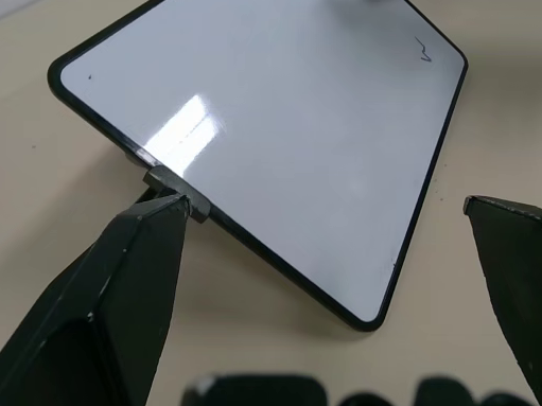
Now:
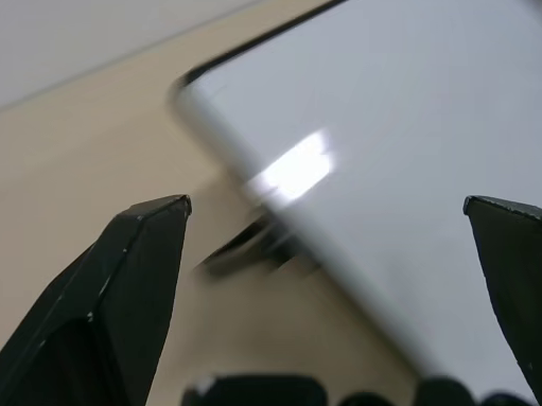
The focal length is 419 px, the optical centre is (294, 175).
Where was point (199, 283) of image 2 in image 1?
hidden
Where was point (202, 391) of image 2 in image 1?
on the gripper
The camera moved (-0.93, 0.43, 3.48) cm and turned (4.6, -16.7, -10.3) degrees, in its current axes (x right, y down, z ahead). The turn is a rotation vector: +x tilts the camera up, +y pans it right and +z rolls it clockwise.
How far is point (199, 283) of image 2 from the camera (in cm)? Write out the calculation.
In image 1: hidden, so can't triangulate
Estimated depth ≈ 23.6 cm
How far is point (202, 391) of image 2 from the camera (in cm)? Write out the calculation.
In image 1: it moves with the camera, so can't triangulate
Estimated depth ≈ 5.2 cm
